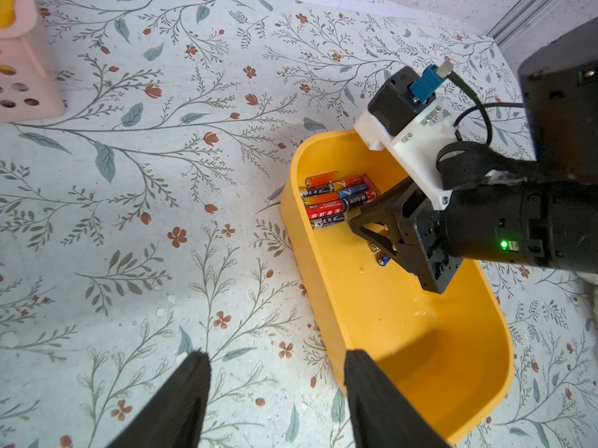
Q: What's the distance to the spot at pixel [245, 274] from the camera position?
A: I'd estimate 23.4 cm.
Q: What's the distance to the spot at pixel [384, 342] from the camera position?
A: I'd estimate 25.9 cm.
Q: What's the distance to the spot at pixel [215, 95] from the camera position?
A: I'd estimate 27.6 cm.
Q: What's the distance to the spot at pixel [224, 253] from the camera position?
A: I'd estimate 23.3 cm.
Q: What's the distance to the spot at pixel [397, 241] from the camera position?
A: I'd estimate 21.8 cm.
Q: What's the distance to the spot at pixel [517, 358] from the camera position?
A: I'd estimate 32.6 cm.
